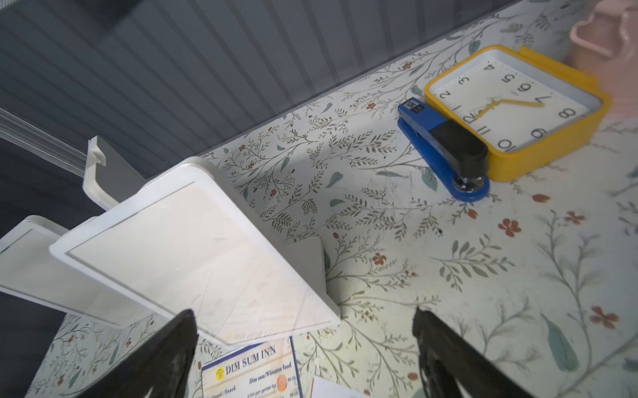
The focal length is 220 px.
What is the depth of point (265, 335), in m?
0.273
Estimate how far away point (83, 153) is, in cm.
65.8
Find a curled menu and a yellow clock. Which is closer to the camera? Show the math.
Curled menu: pixel (258, 372), depth: about 26.6 cm
Yellow clock: pixel (530, 104), depth: about 23.3 cm
Compare the depths: 23.3 < 26.6
Answer: yellow clock
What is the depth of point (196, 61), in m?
0.462
